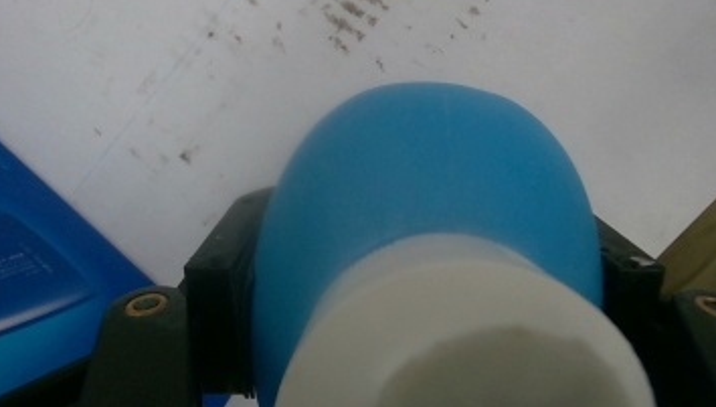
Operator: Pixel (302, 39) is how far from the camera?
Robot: Looks like 26.0 centimeters.
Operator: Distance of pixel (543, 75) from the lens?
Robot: Around 25.8 centimeters.
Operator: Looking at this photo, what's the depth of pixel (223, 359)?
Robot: Around 7.8 centimeters.
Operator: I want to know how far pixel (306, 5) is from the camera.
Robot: It's roughly 25.7 centimeters from the lens.
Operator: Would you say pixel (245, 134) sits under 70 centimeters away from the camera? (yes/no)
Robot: Yes.
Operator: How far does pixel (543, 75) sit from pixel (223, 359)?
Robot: roughly 24.6 centimeters
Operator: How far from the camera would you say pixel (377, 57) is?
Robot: It's roughly 26.0 centimeters from the lens.
